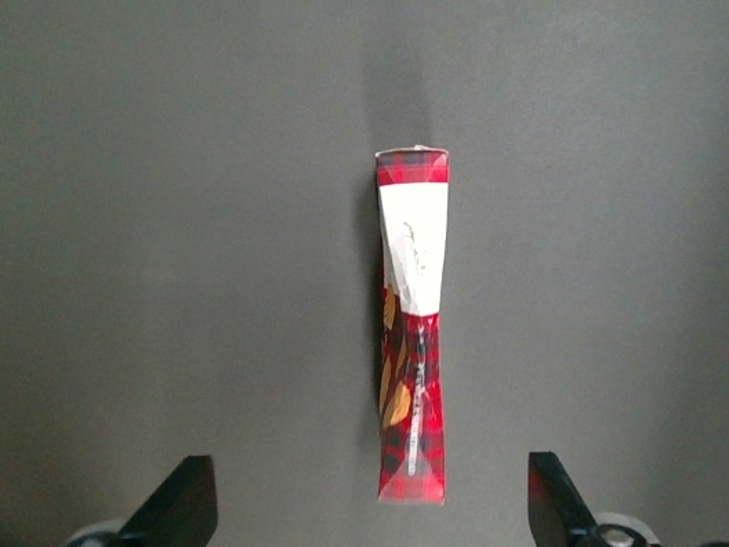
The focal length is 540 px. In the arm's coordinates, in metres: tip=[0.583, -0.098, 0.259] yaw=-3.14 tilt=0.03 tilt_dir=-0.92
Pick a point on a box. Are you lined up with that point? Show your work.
Box: pixel (413, 330)
Spot straight below the gripper: (391, 326)
Offset right in the image ≈ 0.014 m
Offset up in the image ≈ 0.007 m
Image right, in the arm's axes = (cos(yaw), sin(yaw)) = (cos(-3.14), sin(-3.14)) = (-1.000, -0.002)
Image up, in the arm's axes = (-sin(yaw), cos(yaw)) = (0.002, -1.000)
Move = offset right × image right + offset up × image up = 0.014 × (-1.000, -0.002) + 0.007 × (0.002, -1.000) = (-0.014, -0.007) m
New position = tip + move = (0.583, -0.098) + (-0.014, -0.007) = (0.569, -0.105) m
Distance to move = √((-0.014)² + (-0.007)²) = 0.016 m
Lined up (within 0.02 m)? 0.016 < 0.02, so yes
